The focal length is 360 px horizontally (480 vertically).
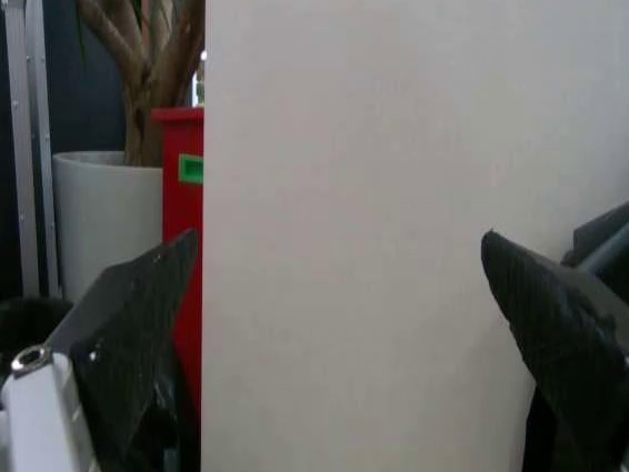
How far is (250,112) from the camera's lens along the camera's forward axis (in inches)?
19.03

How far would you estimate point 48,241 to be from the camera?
896mm

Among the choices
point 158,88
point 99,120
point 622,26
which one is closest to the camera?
point 622,26

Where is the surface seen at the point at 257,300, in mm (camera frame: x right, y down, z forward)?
(-82, 69, 513)

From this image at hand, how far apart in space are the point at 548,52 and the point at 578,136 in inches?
3.05

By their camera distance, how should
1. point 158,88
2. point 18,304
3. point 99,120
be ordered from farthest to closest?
point 99,120 > point 158,88 > point 18,304

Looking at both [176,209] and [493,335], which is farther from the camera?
[176,209]

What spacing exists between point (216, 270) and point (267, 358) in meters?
0.12

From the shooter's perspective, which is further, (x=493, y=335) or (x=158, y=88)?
(x=158, y=88)

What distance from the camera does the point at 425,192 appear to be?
1.465 ft

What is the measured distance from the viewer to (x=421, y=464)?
48.6 centimetres

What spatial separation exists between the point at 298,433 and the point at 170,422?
0.27 metres

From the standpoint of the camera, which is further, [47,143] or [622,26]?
[47,143]

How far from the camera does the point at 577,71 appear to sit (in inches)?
15.59

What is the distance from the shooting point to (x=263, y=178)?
49.0cm

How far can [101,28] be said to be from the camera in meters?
0.81

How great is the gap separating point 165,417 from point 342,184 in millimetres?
462

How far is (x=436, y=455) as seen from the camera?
0.48 metres

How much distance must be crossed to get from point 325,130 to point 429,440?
1.114ft

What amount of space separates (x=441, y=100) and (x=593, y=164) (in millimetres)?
174

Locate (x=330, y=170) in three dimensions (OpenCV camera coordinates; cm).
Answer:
(2.1, -6.4, 46.9)

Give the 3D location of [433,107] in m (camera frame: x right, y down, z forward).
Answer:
(0.143, -0.116, 0.433)

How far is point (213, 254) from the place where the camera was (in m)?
0.52
